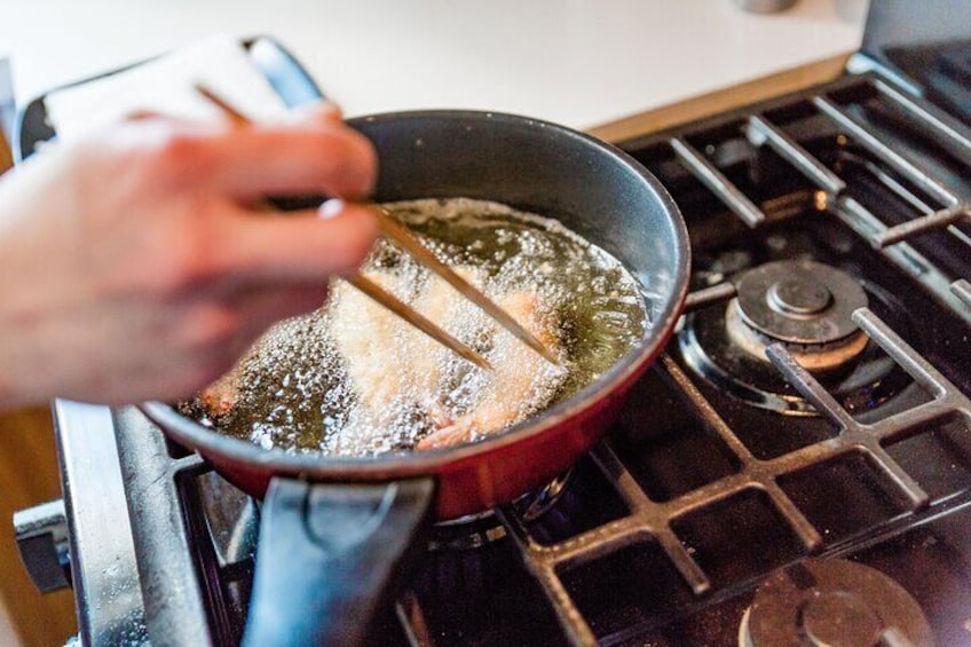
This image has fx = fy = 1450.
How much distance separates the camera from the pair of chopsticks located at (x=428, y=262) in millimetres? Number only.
637
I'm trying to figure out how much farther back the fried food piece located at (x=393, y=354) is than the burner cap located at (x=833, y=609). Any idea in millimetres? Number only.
118
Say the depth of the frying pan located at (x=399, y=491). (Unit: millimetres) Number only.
577
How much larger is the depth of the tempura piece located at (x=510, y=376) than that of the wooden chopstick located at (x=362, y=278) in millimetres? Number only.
119
